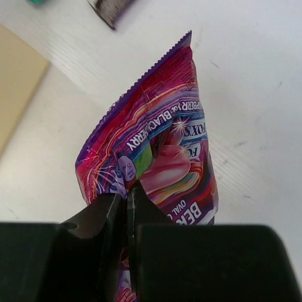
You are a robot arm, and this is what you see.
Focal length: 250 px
**Question:** Tell me the distance from the camera to the pink packet seen at (153, 145).
[A] 14.0 in [B] 3.5 in [C] 8.8 in [D] 5.6 in
**Answer:** D

**Question:** What is the distance between the camera and the surface at (31, 213)?
[A] 12.6 in [B] 7.3 in [C] 4.2 in
**Answer:** A

**Question:** How far away does the surface at (278, 19) sit from the point where this was shot?
[A] 18.3 in [B] 11.5 in [C] 7.2 in
**Answer:** B

